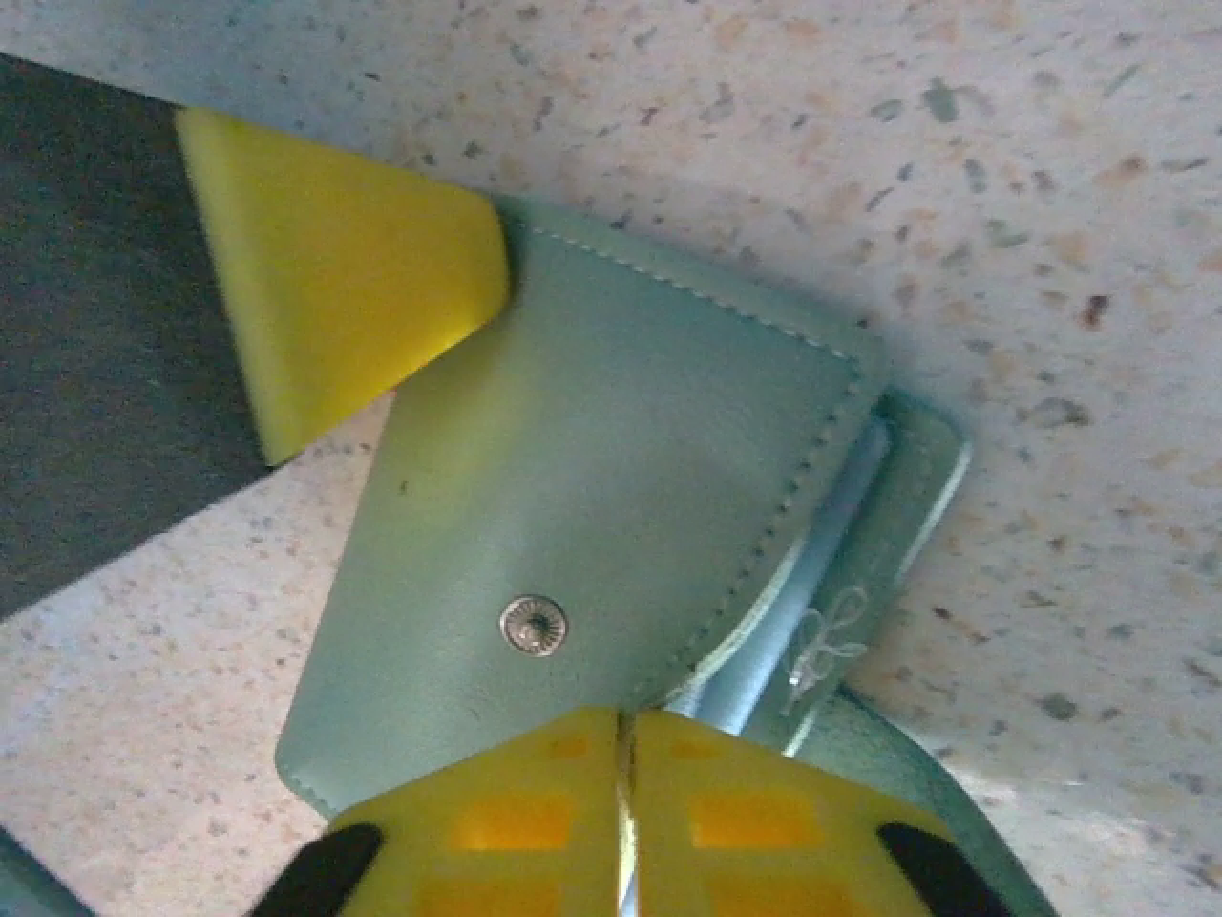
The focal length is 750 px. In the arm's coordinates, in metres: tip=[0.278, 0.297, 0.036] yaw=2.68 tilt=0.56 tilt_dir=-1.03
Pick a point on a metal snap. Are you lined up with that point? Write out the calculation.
Metal snap: at (531, 621)
Going straight down, the gripper lands at: (700, 666)
Error right in the picture ~ -0.014 m
Error up in the picture ~ 0.013 m
Picture right, in the arm's axes = (cos(yaw), sin(yaw)) = (cos(2.68), sin(2.68)) = (-0.895, 0.445)
Picture up, in the arm's axes = (-sin(yaw), cos(yaw)) = (-0.445, -0.895)
Move = error right * picture right + error up * picture up = -0.014 * (-0.895, 0.445) + 0.013 * (-0.445, -0.895) = (0.007, -0.018) m
New position = tip + move = (0.278, 0.297) + (0.007, -0.018) = (0.285, 0.279) m
Distance to move = sqrt(0.007**2 + (-0.018)**2) = 0.019 m
Lined up (within 0.02 m)? 0.019 < 0.02, so yes
